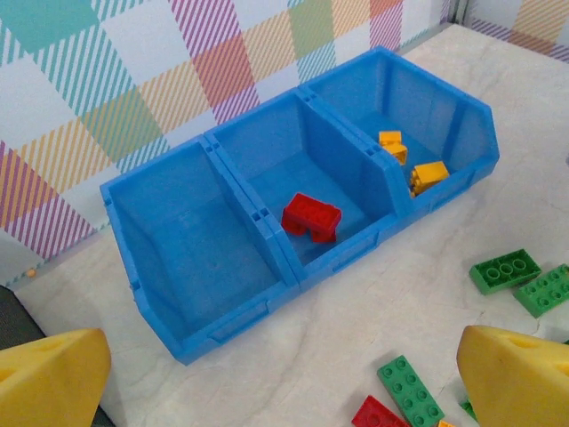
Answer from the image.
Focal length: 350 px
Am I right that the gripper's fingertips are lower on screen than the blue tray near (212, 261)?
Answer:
Yes.
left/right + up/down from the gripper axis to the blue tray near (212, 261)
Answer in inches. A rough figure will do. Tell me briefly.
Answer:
Move 4 inches to the left and 8 inches down.
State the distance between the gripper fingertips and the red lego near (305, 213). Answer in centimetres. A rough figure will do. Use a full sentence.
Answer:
Distance from the claw tips to the red lego near (305, 213) is estimated at 35 centimetres.
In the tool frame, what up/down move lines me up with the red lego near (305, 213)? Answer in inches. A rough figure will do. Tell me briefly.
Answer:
Move the gripper 5 inches down.
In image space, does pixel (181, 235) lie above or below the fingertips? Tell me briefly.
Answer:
Pixel (181, 235) appears above the fingertips in the shot.
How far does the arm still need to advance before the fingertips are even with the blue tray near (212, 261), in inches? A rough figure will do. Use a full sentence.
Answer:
The along-axis distance from the fingertips to the blue tray near (212, 261) works out to 13 inches.
